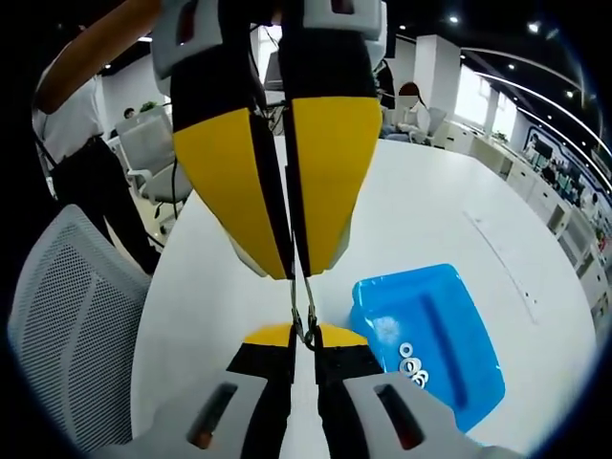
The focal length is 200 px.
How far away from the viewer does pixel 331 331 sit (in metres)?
0.094

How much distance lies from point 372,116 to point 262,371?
87mm

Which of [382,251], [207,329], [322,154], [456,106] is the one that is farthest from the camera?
[456,106]

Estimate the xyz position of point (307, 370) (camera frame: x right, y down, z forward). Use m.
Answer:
(0.000, 0.123, 0.153)

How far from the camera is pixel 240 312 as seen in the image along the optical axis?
19.3 centimetres

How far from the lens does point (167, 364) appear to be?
0.136m

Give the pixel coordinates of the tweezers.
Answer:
[299, 297]

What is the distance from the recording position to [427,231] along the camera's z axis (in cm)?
29.4

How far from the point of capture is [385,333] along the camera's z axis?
176 millimetres

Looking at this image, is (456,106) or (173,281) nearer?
(173,281)

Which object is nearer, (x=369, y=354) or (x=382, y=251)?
(x=369, y=354)

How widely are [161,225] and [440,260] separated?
164.6 cm

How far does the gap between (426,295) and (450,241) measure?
0.142 metres

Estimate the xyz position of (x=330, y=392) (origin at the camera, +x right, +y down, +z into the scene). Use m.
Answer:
(0.008, 0.053, 0.052)

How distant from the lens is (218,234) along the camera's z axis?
10.84 inches

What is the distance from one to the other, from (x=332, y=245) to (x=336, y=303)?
0.552 feet

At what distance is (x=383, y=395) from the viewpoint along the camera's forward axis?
0.160 ft

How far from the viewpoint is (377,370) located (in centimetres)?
6.0
